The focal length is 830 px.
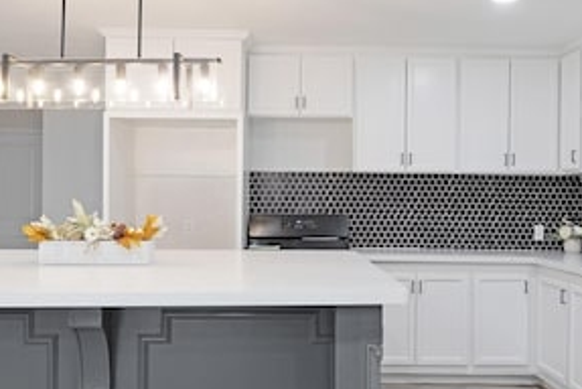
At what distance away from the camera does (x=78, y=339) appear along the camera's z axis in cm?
261

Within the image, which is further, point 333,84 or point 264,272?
point 333,84

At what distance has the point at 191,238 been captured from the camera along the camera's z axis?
5525 mm

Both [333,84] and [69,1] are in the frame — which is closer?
[69,1]

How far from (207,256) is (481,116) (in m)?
2.81

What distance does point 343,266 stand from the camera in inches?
122

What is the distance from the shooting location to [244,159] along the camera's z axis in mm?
5284

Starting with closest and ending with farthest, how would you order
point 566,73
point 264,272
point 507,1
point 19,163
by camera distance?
point 264,272 < point 507,1 < point 566,73 < point 19,163

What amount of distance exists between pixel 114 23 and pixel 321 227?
6.51ft

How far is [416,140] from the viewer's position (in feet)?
18.7

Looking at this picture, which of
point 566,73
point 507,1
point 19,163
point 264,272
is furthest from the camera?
point 19,163

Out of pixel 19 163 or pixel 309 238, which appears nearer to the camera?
pixel 309 238

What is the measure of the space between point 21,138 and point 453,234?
4676 mm

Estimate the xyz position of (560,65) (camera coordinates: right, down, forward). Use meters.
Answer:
(1.86, -0.89, 5.70)

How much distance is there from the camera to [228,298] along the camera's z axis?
229 cm

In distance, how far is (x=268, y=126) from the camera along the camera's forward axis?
600 centimetres

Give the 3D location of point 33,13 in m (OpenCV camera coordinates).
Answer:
(-1.45, -1.02, 4.64)

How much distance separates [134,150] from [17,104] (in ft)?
7.59

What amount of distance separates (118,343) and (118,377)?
11 centimetres

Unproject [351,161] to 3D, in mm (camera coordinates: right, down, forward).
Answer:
(426, -235, 5798)

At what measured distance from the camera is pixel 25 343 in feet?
8.71

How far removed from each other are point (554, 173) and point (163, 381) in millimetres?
3868

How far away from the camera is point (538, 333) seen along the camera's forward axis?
537cm
